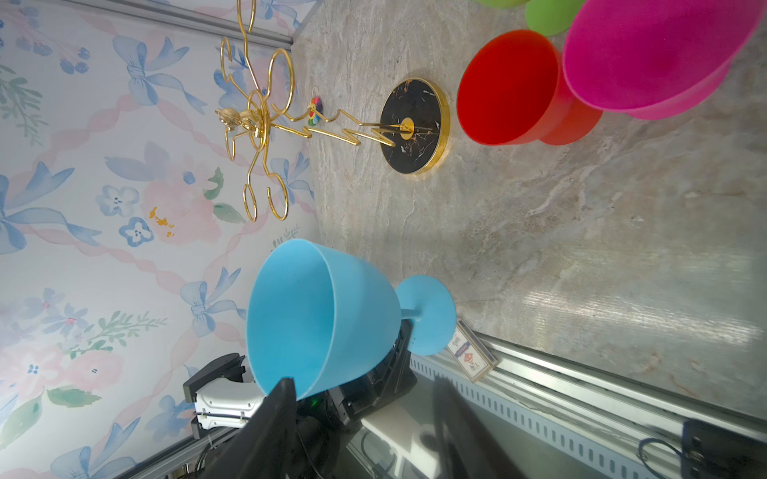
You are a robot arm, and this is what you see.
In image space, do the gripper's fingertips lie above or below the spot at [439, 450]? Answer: above
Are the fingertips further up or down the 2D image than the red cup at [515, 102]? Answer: down
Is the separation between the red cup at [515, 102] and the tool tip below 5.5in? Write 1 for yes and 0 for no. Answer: 0
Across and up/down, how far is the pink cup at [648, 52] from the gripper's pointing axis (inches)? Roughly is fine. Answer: 10in right, 5in up
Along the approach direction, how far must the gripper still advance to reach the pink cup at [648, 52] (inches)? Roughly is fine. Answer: 8in
